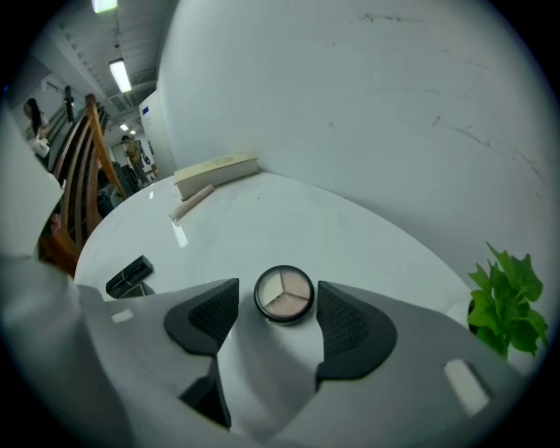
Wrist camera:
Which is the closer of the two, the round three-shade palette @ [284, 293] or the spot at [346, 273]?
The round three-shade palette @ [284, 293]
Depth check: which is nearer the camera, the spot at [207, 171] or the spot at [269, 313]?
The spot at [269, 313]
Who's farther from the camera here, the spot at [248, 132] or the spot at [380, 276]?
The spot at [248, 132]
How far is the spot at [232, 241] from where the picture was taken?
16.5 cm
